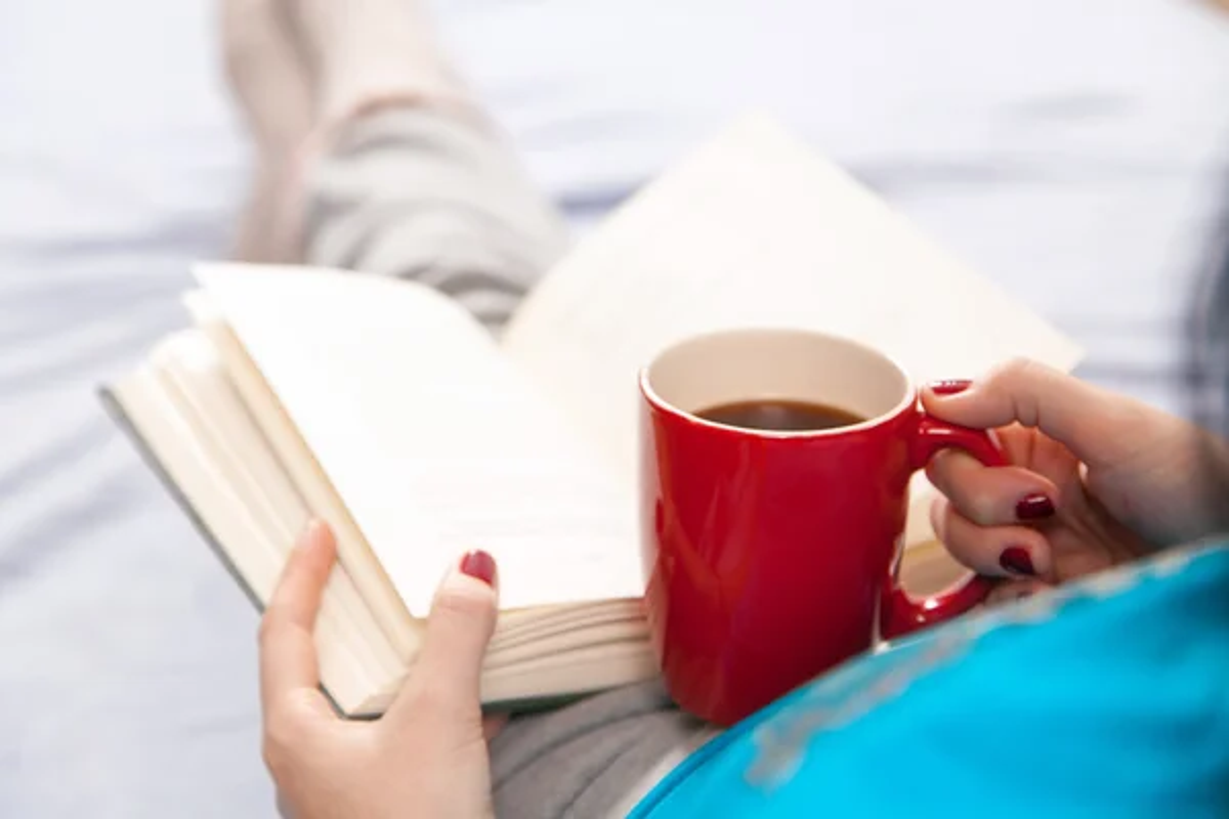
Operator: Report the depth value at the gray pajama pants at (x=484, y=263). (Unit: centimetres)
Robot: Roughly 86.1 cm
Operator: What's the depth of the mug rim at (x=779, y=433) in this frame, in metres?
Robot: Roughly 0.556 m
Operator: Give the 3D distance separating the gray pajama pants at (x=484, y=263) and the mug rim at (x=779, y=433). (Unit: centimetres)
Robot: Roughly 32.9 cm
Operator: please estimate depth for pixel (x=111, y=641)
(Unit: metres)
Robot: Roughly 0.789 m
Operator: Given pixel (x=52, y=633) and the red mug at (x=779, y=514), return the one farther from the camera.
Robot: Pixel (x=52, y=633)
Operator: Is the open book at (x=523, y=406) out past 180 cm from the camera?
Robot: Nope
